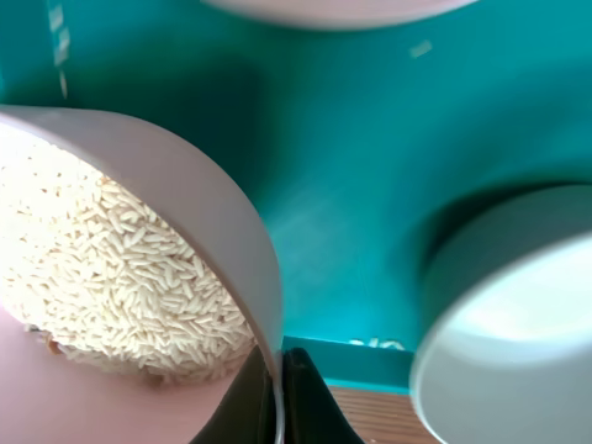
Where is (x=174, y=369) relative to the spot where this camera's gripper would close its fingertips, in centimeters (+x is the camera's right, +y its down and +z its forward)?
(-3.5, 1.5, 3.5)

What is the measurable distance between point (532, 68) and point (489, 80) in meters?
0.01

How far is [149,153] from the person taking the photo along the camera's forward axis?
0.283ft

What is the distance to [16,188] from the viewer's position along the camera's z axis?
11.3 centimetres

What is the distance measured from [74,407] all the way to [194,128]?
105mm

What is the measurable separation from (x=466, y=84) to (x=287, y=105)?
60mm

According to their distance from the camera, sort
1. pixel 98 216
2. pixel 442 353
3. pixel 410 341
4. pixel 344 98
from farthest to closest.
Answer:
pixel 410 341, pixel 442 353, pixel 344 98, pixel 98 216

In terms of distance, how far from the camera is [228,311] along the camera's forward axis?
119 mm

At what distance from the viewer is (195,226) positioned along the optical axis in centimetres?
7.7

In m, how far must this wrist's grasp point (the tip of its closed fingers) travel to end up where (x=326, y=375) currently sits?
0.10

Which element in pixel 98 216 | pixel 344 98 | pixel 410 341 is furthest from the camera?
pixel 410 341

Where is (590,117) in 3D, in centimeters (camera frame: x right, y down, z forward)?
(9.9, -3.5, 13.8)

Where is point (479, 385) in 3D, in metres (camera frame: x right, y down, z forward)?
(0.081, 0.072, 0.180)

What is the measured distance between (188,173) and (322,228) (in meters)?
0.08

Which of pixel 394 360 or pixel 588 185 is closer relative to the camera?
pixel 588 185

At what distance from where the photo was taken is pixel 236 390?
0.07 m

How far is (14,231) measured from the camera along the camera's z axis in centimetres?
11.9

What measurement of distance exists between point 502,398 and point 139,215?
17.0 centimetres

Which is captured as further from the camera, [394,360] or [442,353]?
[394,360]

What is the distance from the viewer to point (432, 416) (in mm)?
151

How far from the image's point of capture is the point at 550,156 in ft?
0.48

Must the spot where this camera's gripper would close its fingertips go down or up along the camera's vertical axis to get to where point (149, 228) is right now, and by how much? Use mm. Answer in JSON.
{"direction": "up", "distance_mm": 32}

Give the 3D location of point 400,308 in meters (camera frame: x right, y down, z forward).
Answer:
(0.047, 0.040, 0.184)

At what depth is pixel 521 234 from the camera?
12.5cm

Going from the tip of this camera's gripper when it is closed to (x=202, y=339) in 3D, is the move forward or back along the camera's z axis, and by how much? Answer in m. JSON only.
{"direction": "forward", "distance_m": 0.028}

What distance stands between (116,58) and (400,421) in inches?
9.15
